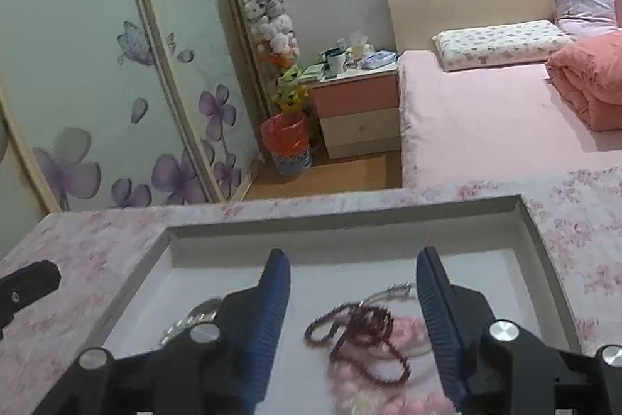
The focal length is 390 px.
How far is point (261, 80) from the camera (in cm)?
221.2
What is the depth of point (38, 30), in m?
0.804
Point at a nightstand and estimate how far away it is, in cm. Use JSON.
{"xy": [355, 102], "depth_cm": 196.3}
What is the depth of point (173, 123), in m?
1.494
